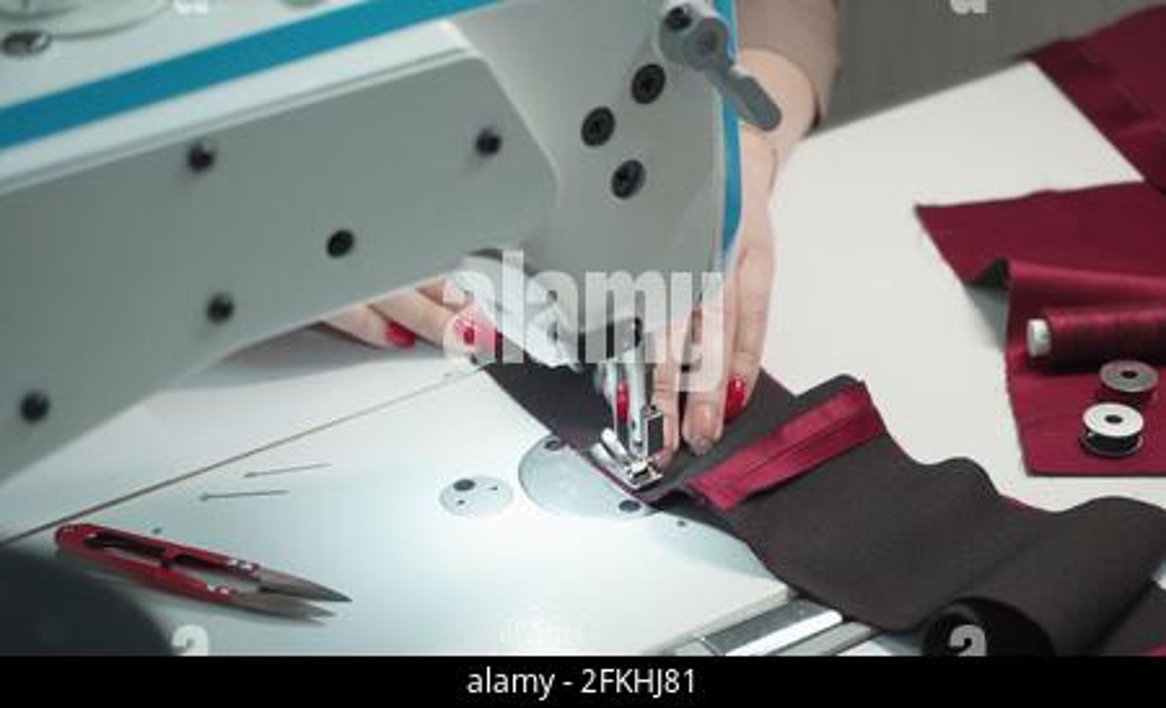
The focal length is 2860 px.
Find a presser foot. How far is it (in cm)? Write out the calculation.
Pixel: (623, 462)
Opposite edges: (597, 442), (654, 483)
Apparent span = √((654 − 597)² + (483 − 442)²) = 70 px
Actual span ≈ 2.4 cm
Depth = focal length × actual span ÷ apparent span = 2860 × 2.4 ÷ 70 = 98.1 cm
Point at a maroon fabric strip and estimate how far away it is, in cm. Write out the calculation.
Pixel: (794, 449)
Opposite edges: (703, 496), (874, 408)
Apparent span = √((874 − 703)² + (496 − 408)²) = 192 px
Actual span ≈ 6.7 cm
Depth = focal length × actual span ÷ apparent span = 2860 × 6.7 ÷ 192 = 99.8 cm
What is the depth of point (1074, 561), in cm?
92.8
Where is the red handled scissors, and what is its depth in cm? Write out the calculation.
Pixel: (213, 564)
Opposite edges: (58, 535), (345, 600)
Apparent span = √((345 − 58)² + (600 − 535)²) = 294 px
Actual span ≈ 9.8 cm
Depth = focal length × actual span ÷ apparent span = 2860 × 9.8 ÷ 294 = 95.3 cm
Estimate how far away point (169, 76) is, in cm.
78.9
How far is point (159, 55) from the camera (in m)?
0.789
